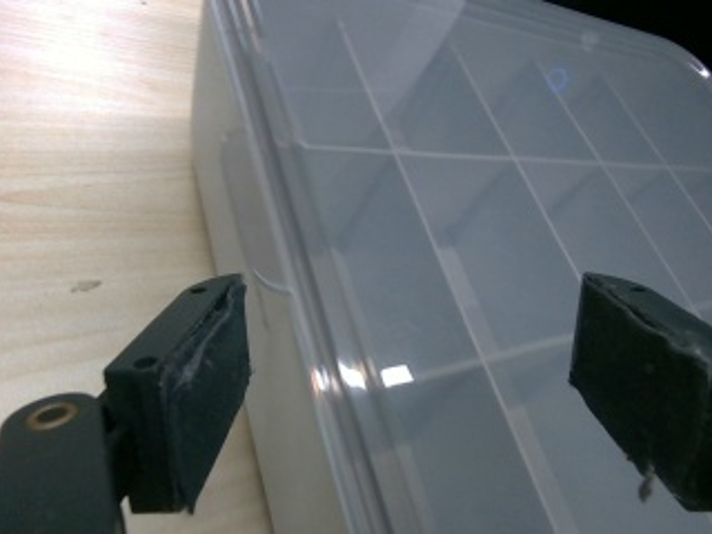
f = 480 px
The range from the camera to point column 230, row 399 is 8.8cm.
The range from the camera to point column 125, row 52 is 22.7cm.
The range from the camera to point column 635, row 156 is 23.3cm.
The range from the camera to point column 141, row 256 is 17.9cm.
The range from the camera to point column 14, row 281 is 15.8cm.
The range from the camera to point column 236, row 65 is 13.2cm.
